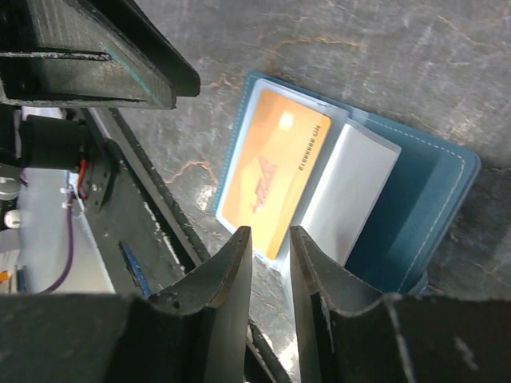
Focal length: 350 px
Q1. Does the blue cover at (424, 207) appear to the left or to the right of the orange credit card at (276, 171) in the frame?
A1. right

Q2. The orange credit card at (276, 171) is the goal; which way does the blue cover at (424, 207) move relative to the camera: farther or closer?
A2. farther

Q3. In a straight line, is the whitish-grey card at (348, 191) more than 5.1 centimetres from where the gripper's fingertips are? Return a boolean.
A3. false

